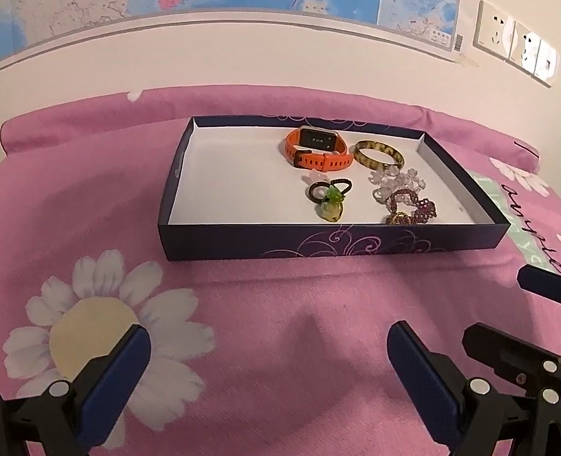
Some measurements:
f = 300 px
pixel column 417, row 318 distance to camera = 0.172 meters
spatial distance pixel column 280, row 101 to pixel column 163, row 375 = 0.353 meters
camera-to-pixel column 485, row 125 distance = 0.429 meters
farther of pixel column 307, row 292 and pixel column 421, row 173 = Pixel column 421, row 173
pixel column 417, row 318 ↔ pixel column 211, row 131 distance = 0.274 meters
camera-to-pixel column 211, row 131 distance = 0.311 meters
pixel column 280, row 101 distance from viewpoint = 0.373 meters
